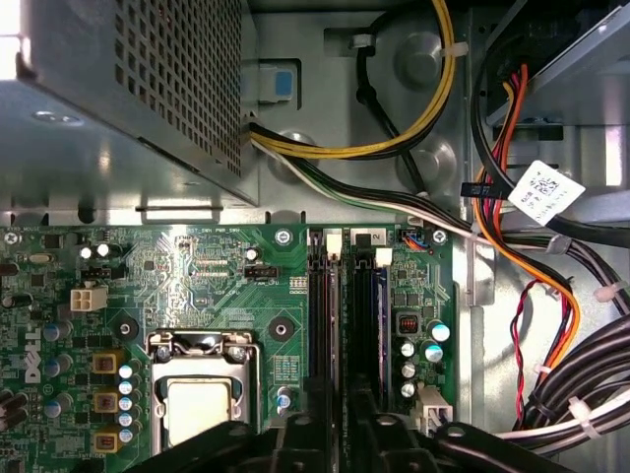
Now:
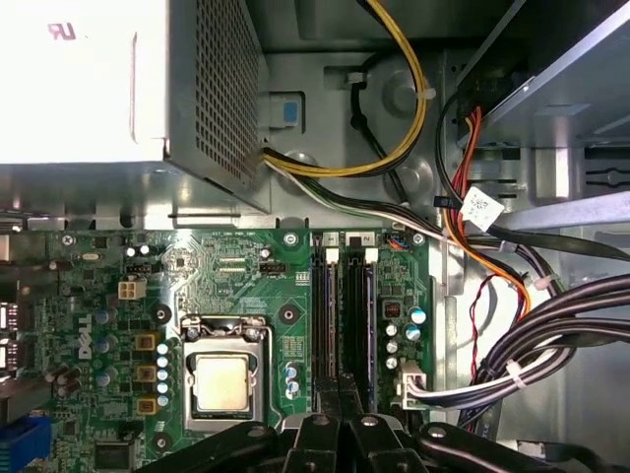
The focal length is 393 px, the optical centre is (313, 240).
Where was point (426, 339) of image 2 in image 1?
[450, 359]
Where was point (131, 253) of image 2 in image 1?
[86, 254]
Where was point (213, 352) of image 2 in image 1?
[188, 375]
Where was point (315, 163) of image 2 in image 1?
[313, 143]
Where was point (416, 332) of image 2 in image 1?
[437, 351]
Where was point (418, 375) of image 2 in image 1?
[443, 408]
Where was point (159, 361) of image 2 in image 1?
[122, 386]
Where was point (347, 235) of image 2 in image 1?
[353, 231]
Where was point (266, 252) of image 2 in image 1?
[252, 253]
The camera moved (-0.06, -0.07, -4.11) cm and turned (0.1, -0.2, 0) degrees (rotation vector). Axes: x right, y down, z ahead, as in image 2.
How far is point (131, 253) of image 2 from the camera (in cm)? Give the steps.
Match in image 1: (86, 254)
Lens distortion: small
With the camera's turn undone = (86, 254) rotated by (-0.1, 0.2, 0) degrees = (88, 255)
Shift in x = 88 - 131 = -43 px
Pixels from centre = 88 - 313 = -225 px
Depth = (focal length · move right - pixels from centre · move ahead) / shift = (393 · (-0.06) - (-225) · (-4.11)) / (-43) = (-23.58 - 924.75) / (-43) = -948.33 / (-43) = 22.1 cm
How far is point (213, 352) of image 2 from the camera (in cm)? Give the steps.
Match in image 1: (188, 375)
Lens distortion: small
With the camera's turn undone = (188, 375) rotated by (-0.1, 0.2, 0) degrees = (189, 376)
Shift in x = 189 - 213 = -24 px
Pixels from centre = 189 - 313 = -124 px
Depth = (focal length · move right - pixels from centre · move ahead) / shift = (393 · (-0.06) - (-124) · (-4.11)) / (-24) = (-23.58 - 509.64) / (-24) = -533.22 / (-24) = 22.2 cm
